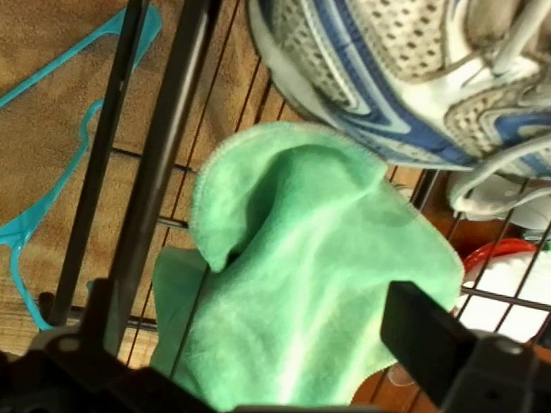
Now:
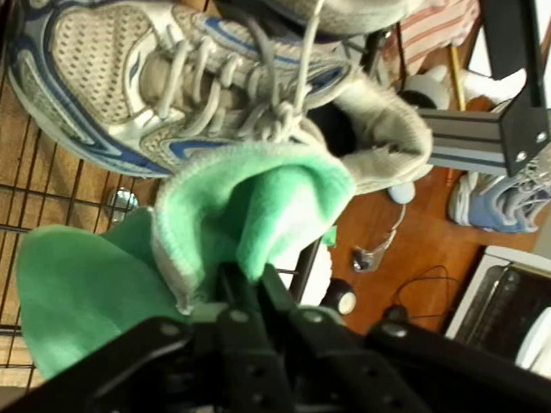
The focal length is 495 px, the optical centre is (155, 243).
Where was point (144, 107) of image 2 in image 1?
[469, 54]
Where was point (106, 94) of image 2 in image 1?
[413, 30]
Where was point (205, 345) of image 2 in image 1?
on the gripper
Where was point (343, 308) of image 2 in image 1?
out of view
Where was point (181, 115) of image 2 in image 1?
[532, 69]
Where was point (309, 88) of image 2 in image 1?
out of view
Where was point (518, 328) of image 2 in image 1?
out of view
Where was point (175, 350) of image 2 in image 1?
on the gripper
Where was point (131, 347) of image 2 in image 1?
on the gripper
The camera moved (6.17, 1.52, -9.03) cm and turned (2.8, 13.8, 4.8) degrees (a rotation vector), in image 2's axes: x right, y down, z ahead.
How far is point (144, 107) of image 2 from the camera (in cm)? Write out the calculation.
Same point in image 1: (469, 54)
Lens distortion: small
Corrected for the turn = (469, 54) rotated by (-2.8, -13.8, -4.8) degrees = (305, 82)
Parallax in x = 305 - 144 = 161 px
Pixels from centre = 305 - 155 = 150 px
Depth = (focal length · move right - pixels from centre · move ahead) / parallax = (495 · 6.17 - 150 · (-9.03)) / 161 = (3054.15 - (-1354.5)) / 161 = 4408.65 / 161 = 27.4 cm
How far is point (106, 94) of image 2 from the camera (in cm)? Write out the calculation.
Same point in image 1: (413, 30)
Lens distortion: small
Corrected for the turn = (413, 30) rotated by (-2.8, -13.8, -4.8) degrees = (257, 60)
Parallax in x = 257 - 106 = 151 px
Pixels from centre = 257 - 155 = 102 px
Depth = (focal length · move right - pixels from centre · move ahead) / parallax = (495 · 6.17 - 102 · (-9.03)) / 151 = (3054.15 - (-921.06)) / 151 = 3975.21 / 151 = 26.3 cm
